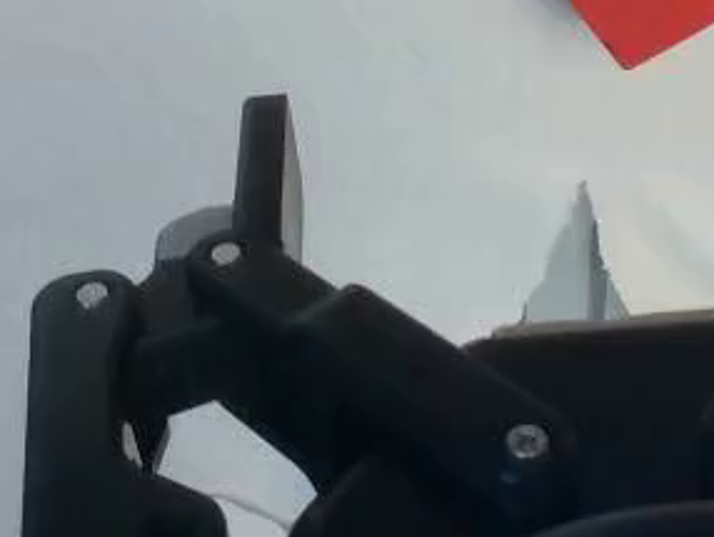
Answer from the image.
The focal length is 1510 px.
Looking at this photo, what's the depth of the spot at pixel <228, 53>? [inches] About 25.5 inches.
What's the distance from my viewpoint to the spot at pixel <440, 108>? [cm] Depth: 66.5 centimeters.
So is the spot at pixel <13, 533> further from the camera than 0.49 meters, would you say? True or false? True.
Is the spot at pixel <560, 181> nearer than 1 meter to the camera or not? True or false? True.
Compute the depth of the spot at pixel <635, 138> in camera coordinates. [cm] Maybe 67.5 centimeters.
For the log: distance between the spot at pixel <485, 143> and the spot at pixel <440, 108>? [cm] The distance is about 2.9 centimeters.
